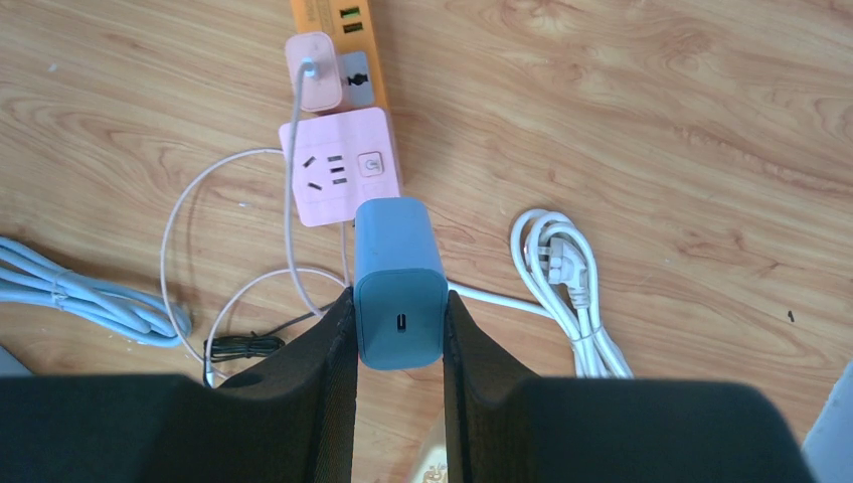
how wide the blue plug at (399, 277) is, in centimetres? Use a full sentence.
A grasp on the blue plug at (399, 277) requires a jaw opening of about 2.6 centimetres.
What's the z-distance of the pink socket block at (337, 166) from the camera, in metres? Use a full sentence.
The pink socket block at (337, 166) sits 0.239 metres from the camera.
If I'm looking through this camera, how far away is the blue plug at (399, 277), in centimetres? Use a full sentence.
The range from the camera to the blue plug at (399, 277) is 12.2 centimetres.
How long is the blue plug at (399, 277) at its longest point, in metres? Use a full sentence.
The physical length of the blue plug at (399, 277) comes to roughly 0.059 metres.
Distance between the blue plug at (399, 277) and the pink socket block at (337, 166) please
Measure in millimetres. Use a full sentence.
As the crow flies, the blue plug at (399, 277) to the pink socket block at (337, 166) is 134 millimetres.
